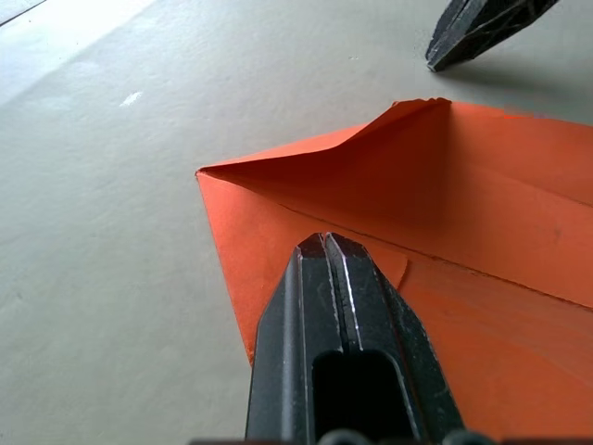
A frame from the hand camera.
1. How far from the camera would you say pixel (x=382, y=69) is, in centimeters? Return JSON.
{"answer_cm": 16.3}
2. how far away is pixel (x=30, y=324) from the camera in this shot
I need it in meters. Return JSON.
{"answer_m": 0.093}
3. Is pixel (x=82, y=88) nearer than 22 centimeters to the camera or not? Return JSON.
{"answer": true}
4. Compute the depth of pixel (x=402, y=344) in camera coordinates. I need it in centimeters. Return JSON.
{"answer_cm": 6.1}
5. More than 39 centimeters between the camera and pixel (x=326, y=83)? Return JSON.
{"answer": false}
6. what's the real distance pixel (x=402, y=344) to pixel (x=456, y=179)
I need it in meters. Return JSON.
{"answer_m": 0.078}
